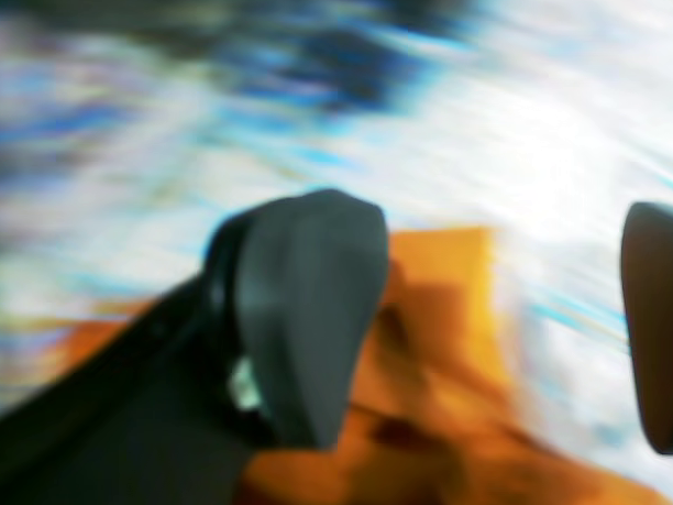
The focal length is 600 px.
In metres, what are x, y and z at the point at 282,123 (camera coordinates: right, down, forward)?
(-0.022, -0.057, 0.283)

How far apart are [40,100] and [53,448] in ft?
0.80

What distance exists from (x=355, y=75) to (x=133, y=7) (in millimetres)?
95

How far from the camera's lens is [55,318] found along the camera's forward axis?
265mm

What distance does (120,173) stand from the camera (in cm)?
27.5

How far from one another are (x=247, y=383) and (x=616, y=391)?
0.24 metres

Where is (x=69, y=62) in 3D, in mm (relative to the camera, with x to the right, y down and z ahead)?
(-105, -77, 282)

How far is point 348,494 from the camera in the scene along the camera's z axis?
10.25 inches

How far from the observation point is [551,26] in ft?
0.98

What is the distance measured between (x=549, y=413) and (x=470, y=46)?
0.600ft

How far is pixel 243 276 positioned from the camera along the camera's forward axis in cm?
8.9

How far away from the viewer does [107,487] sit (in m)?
0.07

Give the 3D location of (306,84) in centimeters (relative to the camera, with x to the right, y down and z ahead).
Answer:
(-1.1, -7.6, 28.7)

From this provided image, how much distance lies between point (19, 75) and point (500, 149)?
20.4 cm

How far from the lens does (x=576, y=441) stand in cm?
26.7

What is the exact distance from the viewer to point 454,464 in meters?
0.26

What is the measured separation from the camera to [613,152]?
291 millimetres

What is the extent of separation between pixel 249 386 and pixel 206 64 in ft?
0.72
